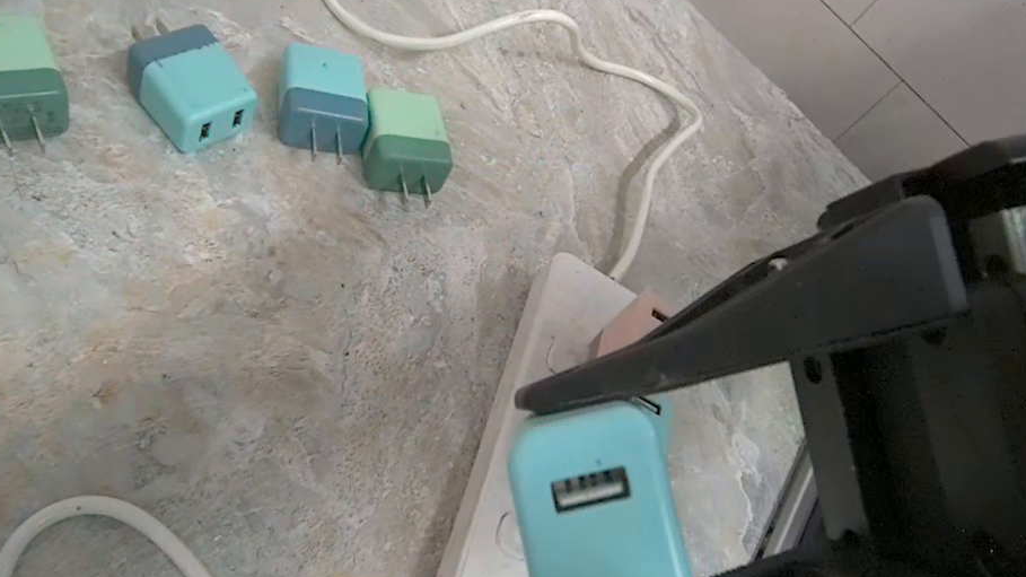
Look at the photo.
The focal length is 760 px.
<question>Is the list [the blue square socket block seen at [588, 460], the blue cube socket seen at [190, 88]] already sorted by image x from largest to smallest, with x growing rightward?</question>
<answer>Yes</answer>
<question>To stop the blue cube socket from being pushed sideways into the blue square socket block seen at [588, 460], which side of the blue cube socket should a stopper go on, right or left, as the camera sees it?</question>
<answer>Right</answer>
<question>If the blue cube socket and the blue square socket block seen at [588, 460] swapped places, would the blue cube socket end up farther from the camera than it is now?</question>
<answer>No</answer>
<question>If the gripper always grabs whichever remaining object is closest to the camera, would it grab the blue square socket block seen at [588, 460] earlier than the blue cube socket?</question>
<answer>Yes</answer>
